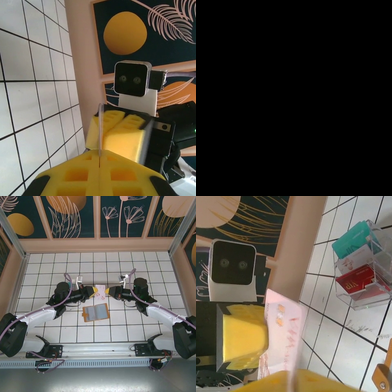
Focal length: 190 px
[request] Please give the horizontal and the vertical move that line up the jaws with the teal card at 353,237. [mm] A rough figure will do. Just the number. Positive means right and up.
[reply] (105, 34)
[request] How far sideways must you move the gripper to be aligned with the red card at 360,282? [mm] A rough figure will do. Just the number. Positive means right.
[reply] 115
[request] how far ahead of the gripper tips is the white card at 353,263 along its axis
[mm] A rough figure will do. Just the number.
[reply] 266
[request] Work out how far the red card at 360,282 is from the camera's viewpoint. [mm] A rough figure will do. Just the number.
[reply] 318
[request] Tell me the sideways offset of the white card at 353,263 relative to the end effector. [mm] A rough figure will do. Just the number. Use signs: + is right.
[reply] 108
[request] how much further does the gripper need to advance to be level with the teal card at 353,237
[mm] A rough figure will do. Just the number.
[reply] 277
